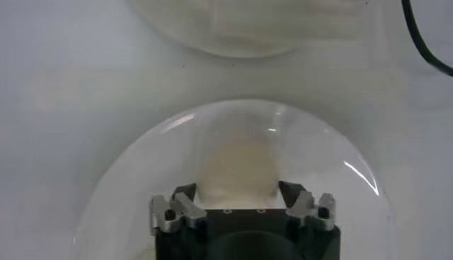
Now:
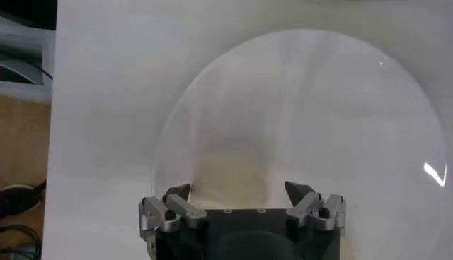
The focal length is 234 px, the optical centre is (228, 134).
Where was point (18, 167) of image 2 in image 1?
out of view
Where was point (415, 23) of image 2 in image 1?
[327, 72]
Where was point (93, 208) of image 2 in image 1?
out of view
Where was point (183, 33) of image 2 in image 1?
[90, 125]
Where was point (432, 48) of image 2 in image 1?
[348, 92]
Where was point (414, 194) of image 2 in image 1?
[361, 243]
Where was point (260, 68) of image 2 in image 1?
[174, 149]
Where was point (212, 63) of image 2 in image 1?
[120, 157]
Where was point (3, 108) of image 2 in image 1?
out of view
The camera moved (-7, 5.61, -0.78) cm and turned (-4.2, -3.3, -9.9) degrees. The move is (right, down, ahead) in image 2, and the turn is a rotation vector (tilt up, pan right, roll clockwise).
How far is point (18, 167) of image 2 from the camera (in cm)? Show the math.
Match in image 1: out of view, so can't triangulate
Depth by eye ~ 83.5 cm
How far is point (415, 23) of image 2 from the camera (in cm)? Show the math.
Match in image 1: (327, 72)
Lens distortion: small
Without the rotation = (327, 72) rotated by (4.2, 3.3, 9.9) degrees = (357, 72)
Shift in x = 357 - 415 = -58 px
Pixels from centre = 357 - 228 = 129 px
Depth = (focal length * move right - pixels from centre * move ahead) / shift = (234 * (-7) - 129 * (-0.78)) / (-58) = (-1638 - (-100.62)) / (-58) = -1537.38 / (-58) = 26.5 cm
